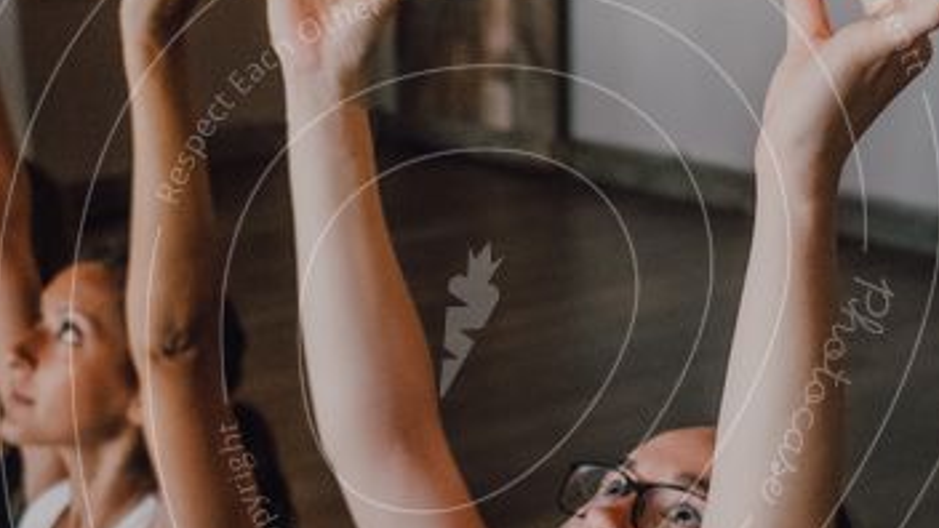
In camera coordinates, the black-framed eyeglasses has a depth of 1.6 m.
